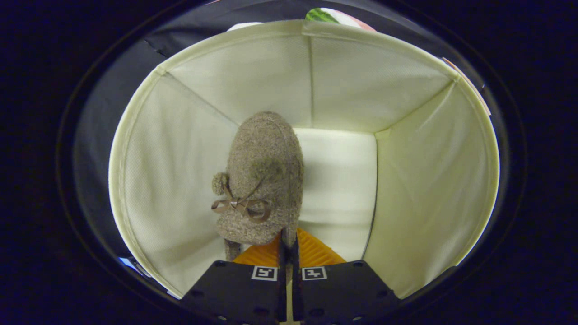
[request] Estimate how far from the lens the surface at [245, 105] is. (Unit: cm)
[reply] 12.5cm
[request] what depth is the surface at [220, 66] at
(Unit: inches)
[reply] 2.5in
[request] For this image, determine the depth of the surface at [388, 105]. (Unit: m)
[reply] 0.091m
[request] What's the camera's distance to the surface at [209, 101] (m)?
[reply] 0.109m
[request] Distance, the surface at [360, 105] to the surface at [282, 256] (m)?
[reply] 0.147m
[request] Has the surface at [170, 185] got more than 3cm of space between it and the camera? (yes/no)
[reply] yes
